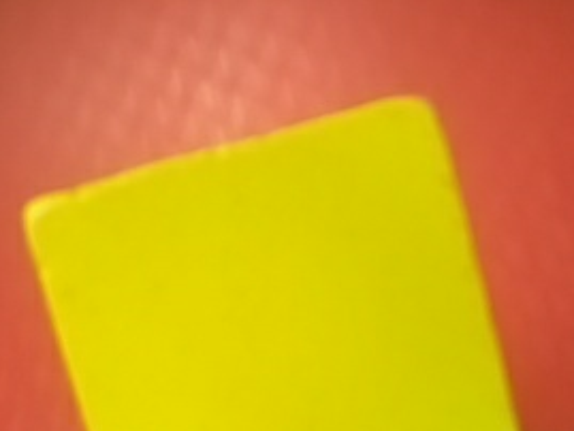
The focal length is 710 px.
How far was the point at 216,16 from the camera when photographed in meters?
0.168

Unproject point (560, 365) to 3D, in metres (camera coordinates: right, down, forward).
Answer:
(0.061, 0.033, 0.150)

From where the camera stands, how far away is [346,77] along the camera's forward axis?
163 mm

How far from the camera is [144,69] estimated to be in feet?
0.558

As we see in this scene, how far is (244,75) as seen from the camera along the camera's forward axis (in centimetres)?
16.6

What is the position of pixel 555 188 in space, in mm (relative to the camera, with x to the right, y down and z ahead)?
(60, -7, 154)

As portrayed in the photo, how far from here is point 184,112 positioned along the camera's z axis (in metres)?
0.168

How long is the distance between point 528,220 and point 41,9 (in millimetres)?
124

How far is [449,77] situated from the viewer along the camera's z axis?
160 millimetres

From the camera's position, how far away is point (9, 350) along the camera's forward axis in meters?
0.169

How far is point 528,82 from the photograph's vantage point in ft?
0.515

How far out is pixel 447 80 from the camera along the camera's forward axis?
0.160 m

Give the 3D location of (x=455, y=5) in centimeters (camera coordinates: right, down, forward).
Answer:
(3.8, -4.8, 16.1)
